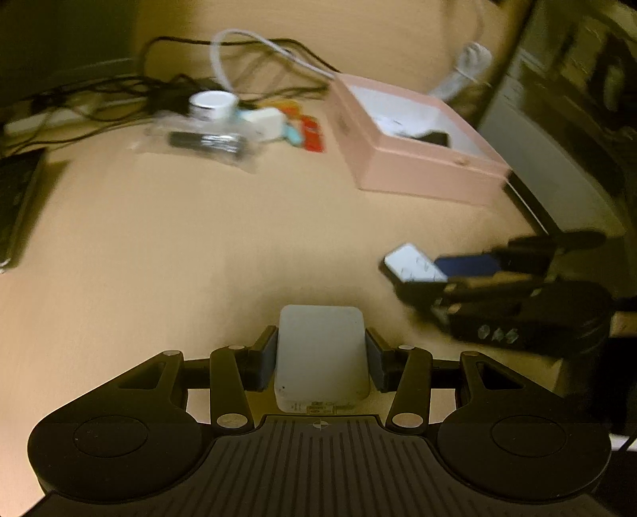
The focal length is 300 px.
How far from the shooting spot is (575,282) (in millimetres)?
111

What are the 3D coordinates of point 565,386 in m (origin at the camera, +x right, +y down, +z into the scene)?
(0.254, 0.129, 0.214)

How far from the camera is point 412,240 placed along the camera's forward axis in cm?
28.5

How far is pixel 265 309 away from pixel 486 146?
1.223 feet

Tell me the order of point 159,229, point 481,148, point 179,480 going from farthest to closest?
point 481,148 → point 159,229 → point 179,480

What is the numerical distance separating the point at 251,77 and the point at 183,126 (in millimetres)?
183

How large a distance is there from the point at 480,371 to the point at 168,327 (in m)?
0.178

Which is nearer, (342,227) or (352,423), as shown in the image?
(352,423)

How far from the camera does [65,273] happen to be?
0.562 feet

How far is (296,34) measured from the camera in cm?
35.1

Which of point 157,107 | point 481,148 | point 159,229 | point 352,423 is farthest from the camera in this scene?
point 481,148

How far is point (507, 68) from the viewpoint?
355mm

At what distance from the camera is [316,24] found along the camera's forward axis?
0.344 metres

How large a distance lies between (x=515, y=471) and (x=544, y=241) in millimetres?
186

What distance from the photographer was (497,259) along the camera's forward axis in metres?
0.197

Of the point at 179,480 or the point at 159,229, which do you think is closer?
the point at 179,480

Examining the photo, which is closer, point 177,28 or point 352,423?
point 352,423

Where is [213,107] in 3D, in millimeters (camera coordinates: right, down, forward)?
(-121, -175, 291)

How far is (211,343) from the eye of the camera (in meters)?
0.178

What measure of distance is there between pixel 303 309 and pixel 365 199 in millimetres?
195

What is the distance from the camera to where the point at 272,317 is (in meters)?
0.201

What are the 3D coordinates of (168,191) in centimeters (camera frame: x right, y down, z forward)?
(-14.2, -6.6, 24.9)

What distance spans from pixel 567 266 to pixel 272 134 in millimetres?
313
